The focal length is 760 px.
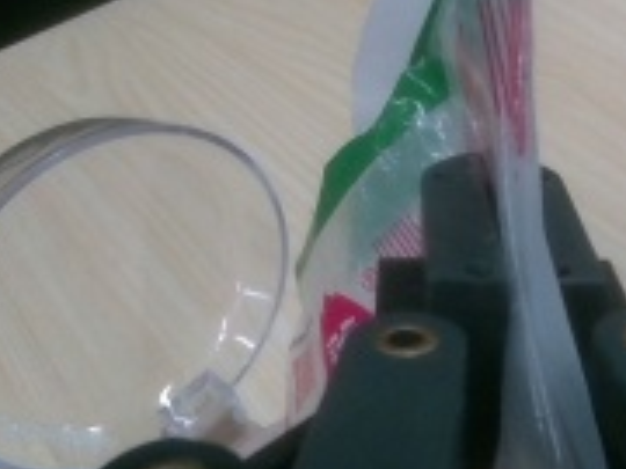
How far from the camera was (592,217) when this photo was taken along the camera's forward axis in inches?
13.43

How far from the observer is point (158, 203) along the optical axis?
0.392 metres

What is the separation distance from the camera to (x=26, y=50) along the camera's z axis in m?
0.499

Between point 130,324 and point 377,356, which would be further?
point 130,324

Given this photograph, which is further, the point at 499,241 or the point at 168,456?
the point at 499,241

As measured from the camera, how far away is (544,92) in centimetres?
40.1

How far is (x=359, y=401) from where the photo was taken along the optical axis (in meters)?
0.064

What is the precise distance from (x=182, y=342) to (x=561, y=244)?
270 millimetres

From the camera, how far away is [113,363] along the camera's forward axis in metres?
0.337

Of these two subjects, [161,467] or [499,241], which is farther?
[499,241]

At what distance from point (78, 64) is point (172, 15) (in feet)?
0.222

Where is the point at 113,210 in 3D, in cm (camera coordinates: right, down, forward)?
(-9.8, -1.3, 39.5)

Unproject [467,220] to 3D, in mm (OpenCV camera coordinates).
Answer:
(19, -2, 91)

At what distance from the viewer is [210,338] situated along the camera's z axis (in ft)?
1.102

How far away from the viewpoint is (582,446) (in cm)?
6.8

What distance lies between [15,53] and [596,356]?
0.497 meters

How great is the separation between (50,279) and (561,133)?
0.849 feet
